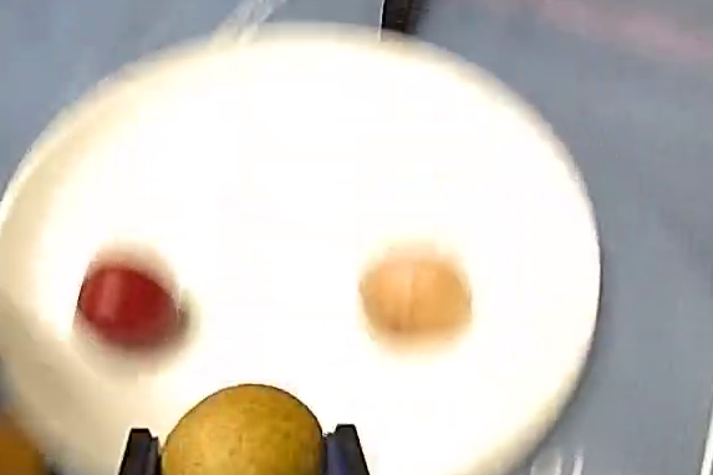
Which direction should a lid resting on the small red fruit @ (128, 301) be shifted in the image to cover the round tan fruit @ (243, 465) instead, right or left?
right
In this frame rotated by 180 degrees, is the small red fruit @ (128, 301) to the left or right of the round tan fruit @ (243, 465)?
right
If the two objects were slid sideways until they lined up along the camera's line of sight, which would be blocked from view, the round tan fruit @ (243, 465) or the small red fruit @ (128, 301)?
the small red fruit
If the two were slid sideways, each keeping its distance from the camera, until they overlapped in the picture, which of the small red fruit @ (128, 301) or the round tan fruit @ (243, 465) would be partly hidden?
the small red fruit
